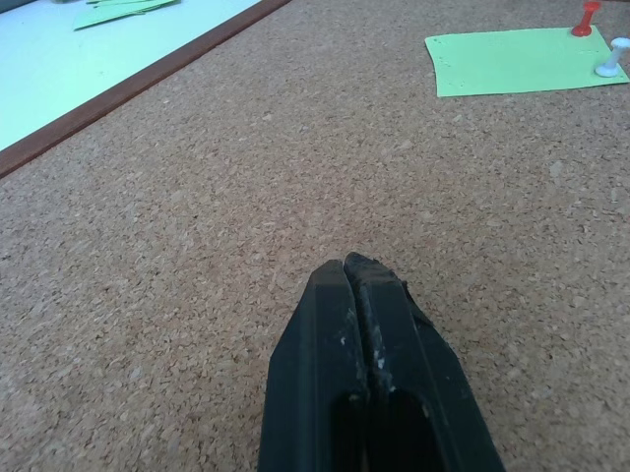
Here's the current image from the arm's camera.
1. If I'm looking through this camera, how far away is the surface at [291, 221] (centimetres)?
The camera is 12.5cm from the surface at [291, 221].
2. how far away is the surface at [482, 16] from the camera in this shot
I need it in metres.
I'd estimate 0.202m.
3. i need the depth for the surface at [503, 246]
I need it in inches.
That's 4.3in.
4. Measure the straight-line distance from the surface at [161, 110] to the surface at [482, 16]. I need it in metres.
I'd say 0.173m.
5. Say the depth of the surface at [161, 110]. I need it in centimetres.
Its depth is about 18.3cm.
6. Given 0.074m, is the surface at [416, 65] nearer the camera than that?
no
